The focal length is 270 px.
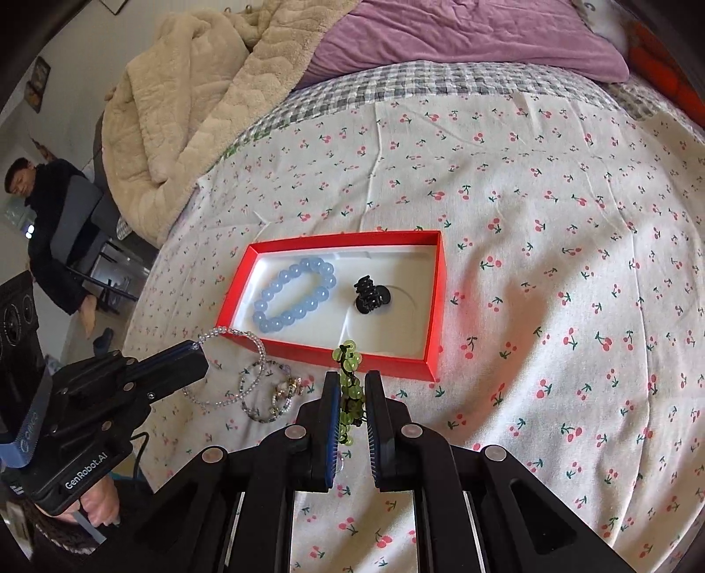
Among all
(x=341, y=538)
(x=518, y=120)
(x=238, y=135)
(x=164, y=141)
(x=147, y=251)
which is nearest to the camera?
(x=341, y=538)

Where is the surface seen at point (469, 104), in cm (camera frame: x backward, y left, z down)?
(-25.6, -15.0, -26.8)

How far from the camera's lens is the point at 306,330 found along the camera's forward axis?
203 millimetres

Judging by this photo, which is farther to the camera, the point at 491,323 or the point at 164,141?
the point at 164,141

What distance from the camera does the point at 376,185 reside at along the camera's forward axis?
0.916ft

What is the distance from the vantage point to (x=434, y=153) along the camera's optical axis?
10.97 inches

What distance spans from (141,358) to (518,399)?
0.529m

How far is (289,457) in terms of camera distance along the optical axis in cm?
6.9

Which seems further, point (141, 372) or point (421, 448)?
point (141, 372)

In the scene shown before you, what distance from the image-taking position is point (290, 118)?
0.382m

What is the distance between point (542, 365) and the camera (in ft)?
0.504

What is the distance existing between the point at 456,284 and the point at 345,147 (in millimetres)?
256

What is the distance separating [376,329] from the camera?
18.7 cm

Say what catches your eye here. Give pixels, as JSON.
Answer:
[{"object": "thin clear bead bracelet", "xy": [229, 337]}, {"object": "green bead bracelet", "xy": [350, 388]}]

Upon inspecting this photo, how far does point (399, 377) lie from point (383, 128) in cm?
31.3

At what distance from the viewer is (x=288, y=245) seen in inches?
9.06

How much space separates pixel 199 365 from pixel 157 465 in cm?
27.3

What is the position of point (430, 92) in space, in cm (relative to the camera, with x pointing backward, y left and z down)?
(-28.6, -10.9, -31.1)
